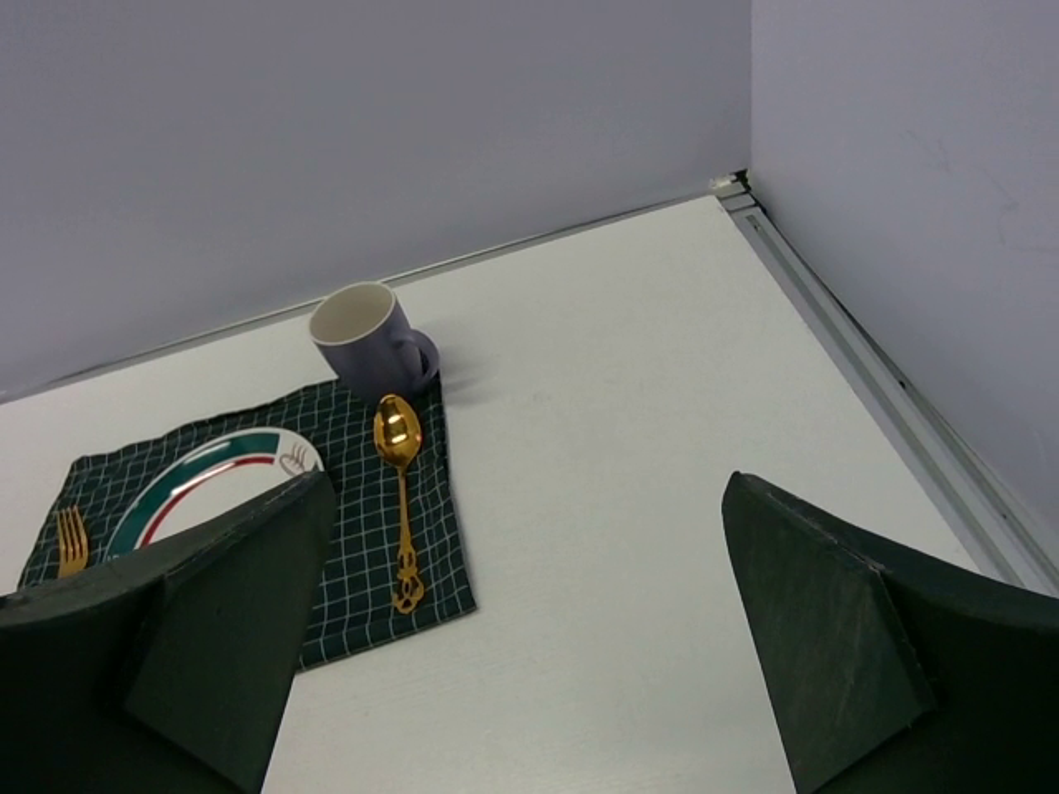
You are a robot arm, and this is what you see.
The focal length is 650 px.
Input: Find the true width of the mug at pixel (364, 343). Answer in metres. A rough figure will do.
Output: 0.08m.
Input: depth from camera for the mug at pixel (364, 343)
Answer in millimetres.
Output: 526mm.
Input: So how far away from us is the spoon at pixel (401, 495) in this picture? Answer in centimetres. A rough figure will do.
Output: 54cm.
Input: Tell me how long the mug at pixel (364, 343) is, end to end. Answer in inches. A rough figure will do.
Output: 5in.
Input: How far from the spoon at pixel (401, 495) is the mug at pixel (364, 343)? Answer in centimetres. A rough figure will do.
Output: 13cm.
